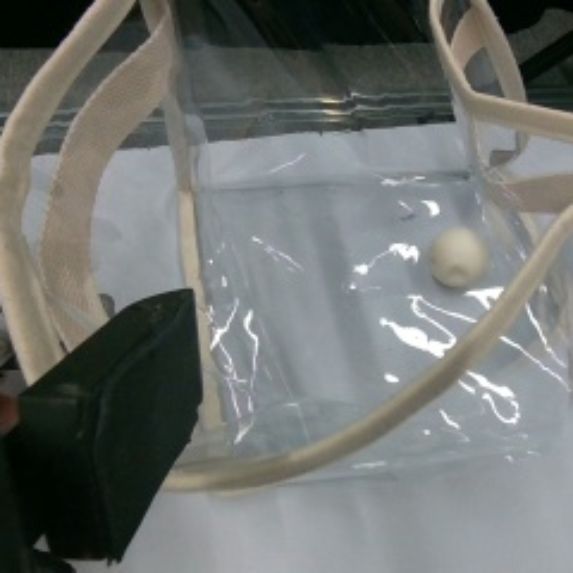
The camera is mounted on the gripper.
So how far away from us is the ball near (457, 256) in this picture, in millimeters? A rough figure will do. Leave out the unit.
370

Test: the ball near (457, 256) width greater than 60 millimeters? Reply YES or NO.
NO

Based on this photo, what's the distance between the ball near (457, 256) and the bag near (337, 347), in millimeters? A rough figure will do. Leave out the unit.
111

